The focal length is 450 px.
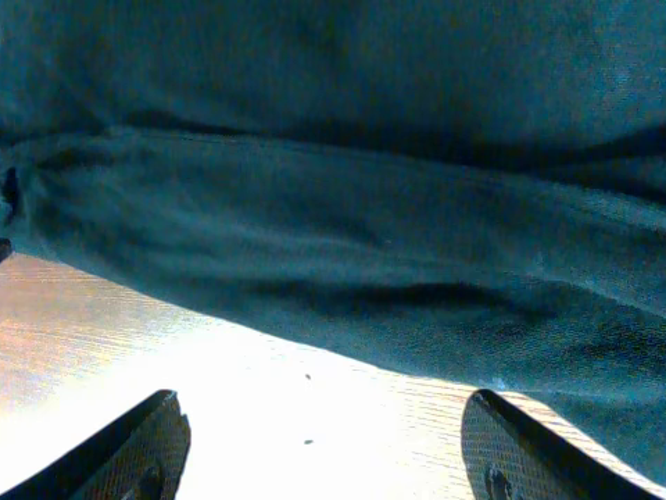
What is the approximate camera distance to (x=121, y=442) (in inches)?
2.71

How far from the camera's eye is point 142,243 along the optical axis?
9.65 inches

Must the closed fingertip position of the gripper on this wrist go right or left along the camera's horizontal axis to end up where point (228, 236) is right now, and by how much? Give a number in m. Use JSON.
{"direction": "left", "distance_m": 0.046}

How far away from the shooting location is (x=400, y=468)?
0.188 metres

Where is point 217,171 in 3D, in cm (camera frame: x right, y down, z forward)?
(-5.3, -3.6, 20.3)

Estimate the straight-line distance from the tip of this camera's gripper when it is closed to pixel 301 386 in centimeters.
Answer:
11.7

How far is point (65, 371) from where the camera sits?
337mm

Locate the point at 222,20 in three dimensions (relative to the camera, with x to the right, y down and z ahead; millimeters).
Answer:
(-46, -96, 185)

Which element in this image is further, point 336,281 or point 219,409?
point 219,409

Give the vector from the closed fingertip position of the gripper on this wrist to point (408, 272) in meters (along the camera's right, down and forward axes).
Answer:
(0.029, -0.026, 0.065)

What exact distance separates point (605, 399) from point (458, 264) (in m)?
0.056

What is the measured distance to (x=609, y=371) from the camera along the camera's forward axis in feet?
0.407

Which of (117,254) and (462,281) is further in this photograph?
(117,254)

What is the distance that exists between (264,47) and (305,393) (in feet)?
0.492

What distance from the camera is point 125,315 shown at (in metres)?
0.275

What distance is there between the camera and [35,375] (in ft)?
1.212

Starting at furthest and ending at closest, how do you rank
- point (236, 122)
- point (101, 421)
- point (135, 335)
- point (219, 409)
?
1. point (101, 421)
2. point (135, 335)
3. point (219, 409)
4. point (236, 122)

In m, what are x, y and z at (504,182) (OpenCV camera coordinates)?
(0.050, -0.020, 0.133)

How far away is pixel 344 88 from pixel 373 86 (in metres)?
0.012

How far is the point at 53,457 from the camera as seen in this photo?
38.6 cm

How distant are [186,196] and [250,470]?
0.149 metres

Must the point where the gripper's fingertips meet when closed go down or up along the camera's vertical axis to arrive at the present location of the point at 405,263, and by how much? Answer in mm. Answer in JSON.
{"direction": "up", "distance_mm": 30}

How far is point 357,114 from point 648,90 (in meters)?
0.086

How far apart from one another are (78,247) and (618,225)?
0.277 m

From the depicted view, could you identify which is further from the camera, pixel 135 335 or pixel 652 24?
pixel 135 335

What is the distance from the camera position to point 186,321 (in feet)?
0.799

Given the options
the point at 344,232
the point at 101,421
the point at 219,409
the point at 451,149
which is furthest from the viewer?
the point at 101,421
